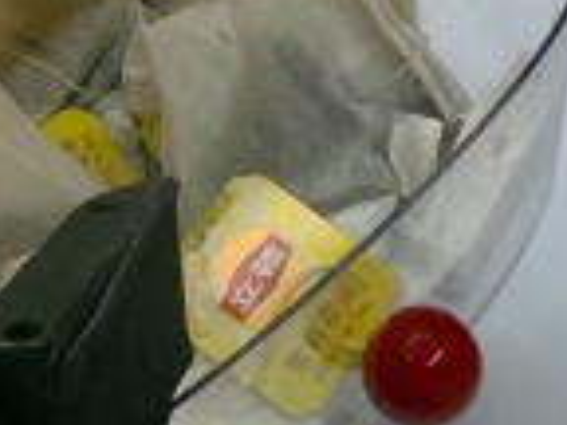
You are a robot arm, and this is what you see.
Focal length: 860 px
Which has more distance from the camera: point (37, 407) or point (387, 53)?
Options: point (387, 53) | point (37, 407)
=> point (387, 53)
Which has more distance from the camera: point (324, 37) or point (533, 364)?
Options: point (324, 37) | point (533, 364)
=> point (533, 364)
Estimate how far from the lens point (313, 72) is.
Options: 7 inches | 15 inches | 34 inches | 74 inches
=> 7 inches
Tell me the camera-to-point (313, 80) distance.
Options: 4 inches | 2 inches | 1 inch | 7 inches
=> 7 inches
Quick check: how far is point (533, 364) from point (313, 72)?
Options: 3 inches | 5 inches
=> 5 inches
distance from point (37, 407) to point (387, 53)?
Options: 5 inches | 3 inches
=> 5 inches
